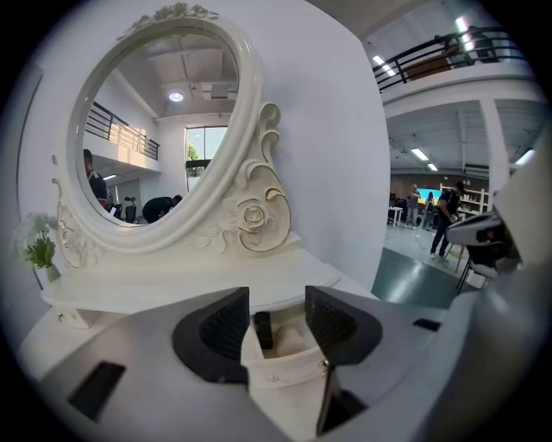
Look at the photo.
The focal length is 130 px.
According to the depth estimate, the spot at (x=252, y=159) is 23 centimeters from the camera.
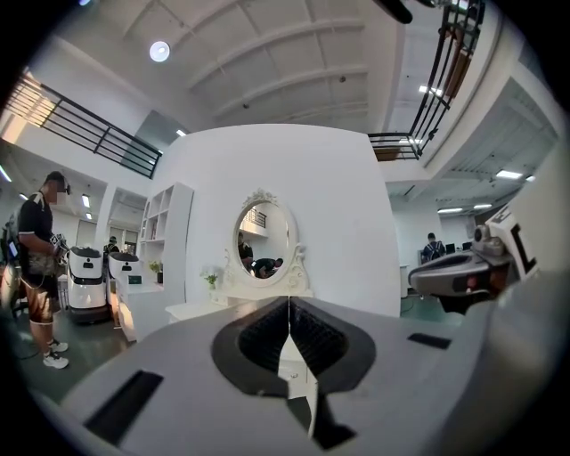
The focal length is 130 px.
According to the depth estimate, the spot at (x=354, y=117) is 376 centimeters from the camera.
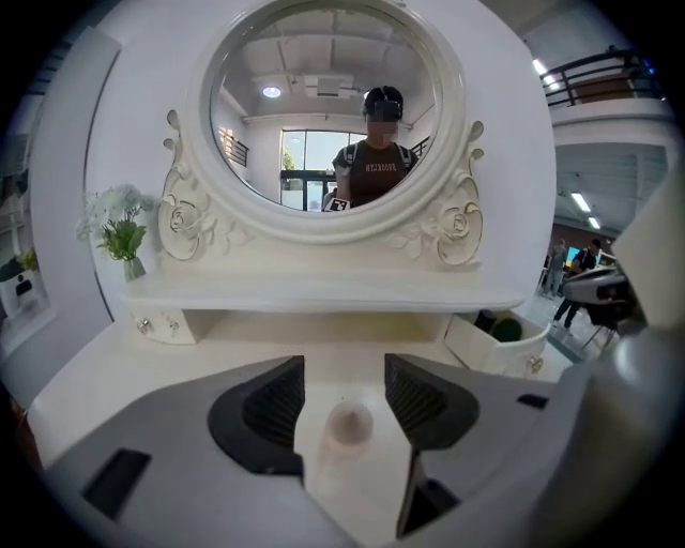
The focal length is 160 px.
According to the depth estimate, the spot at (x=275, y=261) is 27 centimeters from the camera.
